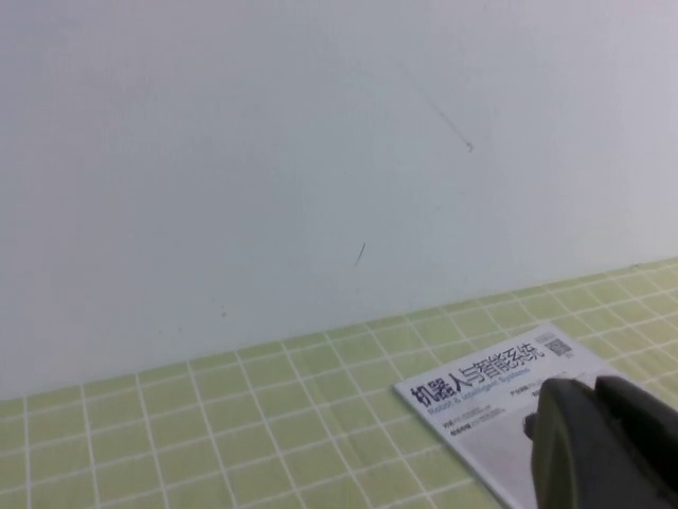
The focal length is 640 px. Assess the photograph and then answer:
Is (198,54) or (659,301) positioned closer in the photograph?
(198,54)

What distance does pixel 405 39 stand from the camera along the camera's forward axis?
0.573m

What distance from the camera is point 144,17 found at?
484 mm

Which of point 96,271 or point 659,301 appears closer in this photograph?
point 96,271

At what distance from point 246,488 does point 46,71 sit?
0.356 m

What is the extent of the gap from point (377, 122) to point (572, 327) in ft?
1.087

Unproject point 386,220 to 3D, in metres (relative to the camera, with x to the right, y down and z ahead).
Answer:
(0.053, -0.045, 0.665)

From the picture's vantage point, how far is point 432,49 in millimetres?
588

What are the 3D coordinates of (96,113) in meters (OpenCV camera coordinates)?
(-0.186, -0.117, 0.505)

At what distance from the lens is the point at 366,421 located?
0.590m

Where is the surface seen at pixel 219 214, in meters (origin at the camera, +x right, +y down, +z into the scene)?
(-0.106, -0.045, 0.590)

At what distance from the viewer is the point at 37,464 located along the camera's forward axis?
21.03 inches

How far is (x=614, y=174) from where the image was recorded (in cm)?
75.6

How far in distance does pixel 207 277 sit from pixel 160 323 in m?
0.065

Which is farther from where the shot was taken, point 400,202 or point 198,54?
point 400,202

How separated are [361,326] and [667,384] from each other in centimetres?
31.6

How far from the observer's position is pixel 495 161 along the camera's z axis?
67.9cm

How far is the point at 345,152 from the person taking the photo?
0.608m

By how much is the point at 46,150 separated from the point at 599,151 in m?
0.570

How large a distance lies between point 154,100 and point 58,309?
0.682ft

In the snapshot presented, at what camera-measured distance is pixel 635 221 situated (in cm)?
81.1
